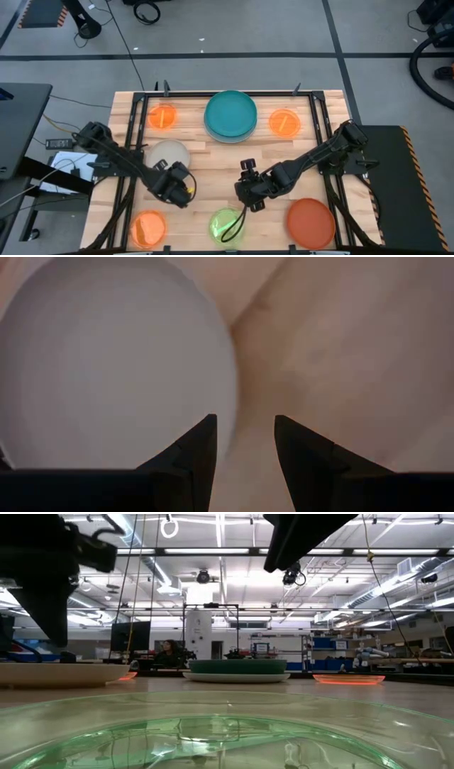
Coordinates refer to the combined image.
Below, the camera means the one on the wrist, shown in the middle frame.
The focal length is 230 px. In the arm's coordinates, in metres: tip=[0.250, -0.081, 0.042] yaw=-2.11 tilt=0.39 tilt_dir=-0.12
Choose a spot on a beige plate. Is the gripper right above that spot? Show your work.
Beige plate: at (113, 363)
Where the gripper would land: (255, 414)
Error right in the picture ≈ -0.113 m
Error up in the picture ≈ 0.039 m
Picture right, in the arm's axes = (cos(yaw), sin(yaw)) = (cos(-2.11), sin(-2.11)) = (-0.513, -0.858)
Picture up, in the arm's axes = (-sin(yaw), cos(yaw)) = (0.858, -0.513)
Move = error right * picture right + error up * picture up = -0.113 * (-0.513, -0.858) + 0.039 * (0.858, -0.513) = (0.091, 0.077) m
New position = tip + move = (0.250, -0.081) + (0.091, 0.077) = (0.341, -0.004) m
Distance to move = sqrt(0.091^2 + 0.077^2) = 0.119 m
Lined up (within 0.02 m)? 0.119 >= 0.02, so no
